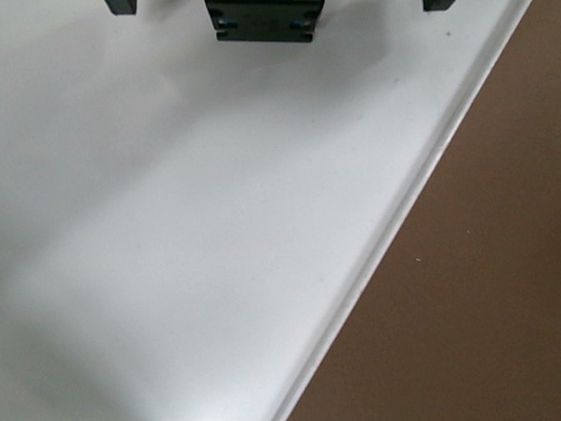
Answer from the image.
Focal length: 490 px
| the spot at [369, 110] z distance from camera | 0.168m |
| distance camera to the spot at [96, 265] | 0.162m |
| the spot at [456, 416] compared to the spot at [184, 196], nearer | the spot at [184, 196] |
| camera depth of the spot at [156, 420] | 0.158m |
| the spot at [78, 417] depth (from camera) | 0.152m |
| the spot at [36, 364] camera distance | 0.155m |
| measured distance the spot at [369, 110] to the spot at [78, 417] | 0.139m |
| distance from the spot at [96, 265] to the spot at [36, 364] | 0.036m |
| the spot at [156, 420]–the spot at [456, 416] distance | 0.204m |
